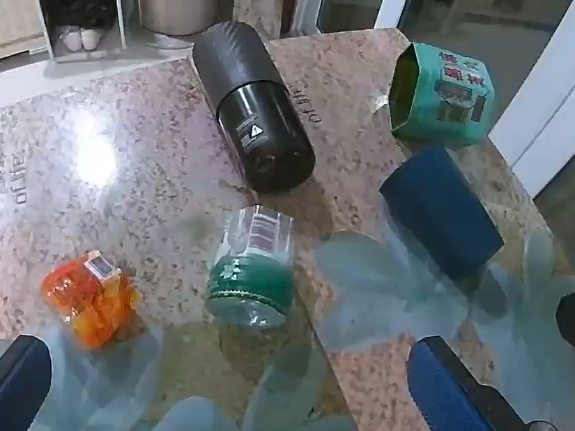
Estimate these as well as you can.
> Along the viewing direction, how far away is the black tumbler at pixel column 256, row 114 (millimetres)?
The range from the camera to the black tumbler at pixel column 256, row 114 is 368 millimetres.
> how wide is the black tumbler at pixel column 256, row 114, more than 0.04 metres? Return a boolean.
true
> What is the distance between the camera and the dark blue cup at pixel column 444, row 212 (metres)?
From the viewpoint of this photo, the dark blue cup at pixel column 444, row 212 is 0.346 metres away.
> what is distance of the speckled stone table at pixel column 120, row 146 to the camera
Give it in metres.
The z-distance from the camera to the speckled stone table at pixel column 120, row 146 is 0.426 metres.
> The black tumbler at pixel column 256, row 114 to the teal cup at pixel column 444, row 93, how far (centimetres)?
Taking depth into account, the black tumbler at pixel column 256, row 114 and the teal cup at pixel column 444, row 93 are 19.7 centimetres apart.
